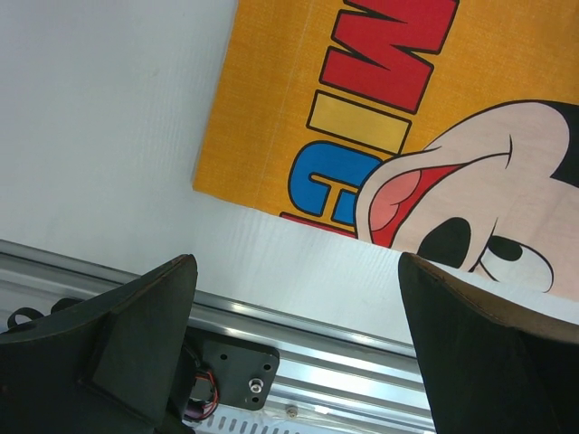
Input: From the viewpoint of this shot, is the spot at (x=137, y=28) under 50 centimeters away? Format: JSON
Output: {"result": true}
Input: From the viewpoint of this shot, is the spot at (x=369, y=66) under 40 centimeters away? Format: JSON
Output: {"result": true}
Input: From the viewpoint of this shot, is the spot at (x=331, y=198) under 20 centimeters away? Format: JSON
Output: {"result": false}
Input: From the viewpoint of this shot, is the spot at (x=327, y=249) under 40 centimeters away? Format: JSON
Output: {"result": true}
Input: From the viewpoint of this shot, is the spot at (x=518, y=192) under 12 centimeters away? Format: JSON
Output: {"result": false}
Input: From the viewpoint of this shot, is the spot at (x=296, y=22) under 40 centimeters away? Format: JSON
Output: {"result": true}
